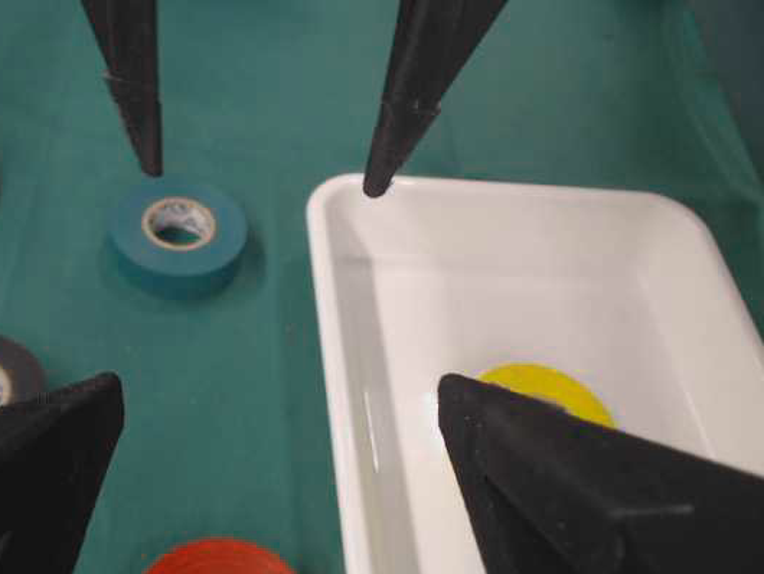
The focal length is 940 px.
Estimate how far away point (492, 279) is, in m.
0.508
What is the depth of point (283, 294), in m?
0.476
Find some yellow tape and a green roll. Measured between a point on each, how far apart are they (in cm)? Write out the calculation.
Yellow tape: at (525, 378), depth ≈ 44.4 cm
Green roll: at (179, 231), depth ≈ 48.6 cm
Gap across the image ≈ 18.5 cm
Depth gap = 48.6 - 44.4 = 4.2 cm
Distance = √(gap across the image² + depth gap²) = √(18.5² + 4.2²) = 19.0 cm
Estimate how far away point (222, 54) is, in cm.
58.6
